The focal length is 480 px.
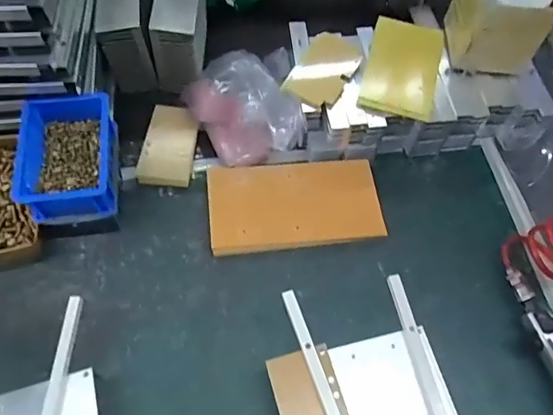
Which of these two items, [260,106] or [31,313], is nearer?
[31,313]

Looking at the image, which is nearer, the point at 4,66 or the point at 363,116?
the point at 4,66

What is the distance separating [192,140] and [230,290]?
0.220 meters

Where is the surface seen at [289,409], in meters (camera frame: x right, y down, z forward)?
(0.013, 0.200, 0.472)

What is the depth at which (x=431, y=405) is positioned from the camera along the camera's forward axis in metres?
0.478

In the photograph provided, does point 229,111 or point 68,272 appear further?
point 229,111

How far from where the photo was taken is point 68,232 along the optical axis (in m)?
0.612

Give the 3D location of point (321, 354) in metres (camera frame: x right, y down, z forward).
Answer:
(0.048, 0.155, 0.499)

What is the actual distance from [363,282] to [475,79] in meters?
0.338

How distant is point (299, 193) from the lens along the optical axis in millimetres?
639

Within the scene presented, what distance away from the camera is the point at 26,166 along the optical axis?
553 millimetres

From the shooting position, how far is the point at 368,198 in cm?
64.2

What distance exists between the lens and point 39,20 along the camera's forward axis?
1.608 ft

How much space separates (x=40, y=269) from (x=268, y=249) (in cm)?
27.8

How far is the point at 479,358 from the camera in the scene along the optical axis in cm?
56.4

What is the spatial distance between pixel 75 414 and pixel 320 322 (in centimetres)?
28.4

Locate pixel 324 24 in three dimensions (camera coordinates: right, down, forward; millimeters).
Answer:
(84, -319, 825)

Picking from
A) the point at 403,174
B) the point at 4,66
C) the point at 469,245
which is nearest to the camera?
the point at 4,66

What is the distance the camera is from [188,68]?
2.260ft

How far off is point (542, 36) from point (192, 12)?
47.7 centimetres

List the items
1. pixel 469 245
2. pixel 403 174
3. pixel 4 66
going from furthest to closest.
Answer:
pixel 403 174 → pixel 469 245 → pixel 4 66

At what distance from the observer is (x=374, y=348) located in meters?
0.508

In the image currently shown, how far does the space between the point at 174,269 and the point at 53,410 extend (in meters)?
0.200
